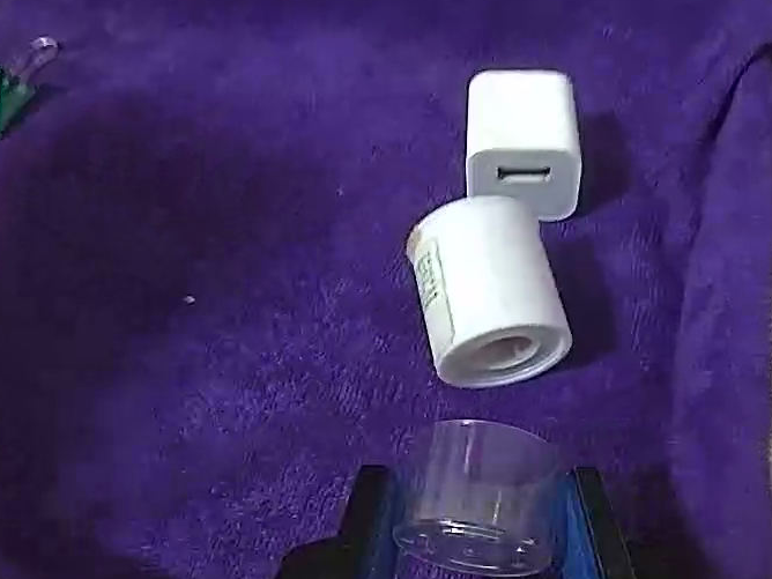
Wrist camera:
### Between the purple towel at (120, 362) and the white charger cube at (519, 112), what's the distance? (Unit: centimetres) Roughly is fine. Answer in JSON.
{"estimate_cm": 12}

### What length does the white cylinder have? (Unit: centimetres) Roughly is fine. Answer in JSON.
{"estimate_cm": 4}

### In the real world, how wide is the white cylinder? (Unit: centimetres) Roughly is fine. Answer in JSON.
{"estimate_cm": 3}

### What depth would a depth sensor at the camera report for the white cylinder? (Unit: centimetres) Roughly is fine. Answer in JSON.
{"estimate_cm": 14}

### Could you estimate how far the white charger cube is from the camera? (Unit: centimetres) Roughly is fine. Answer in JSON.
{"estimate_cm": 17}

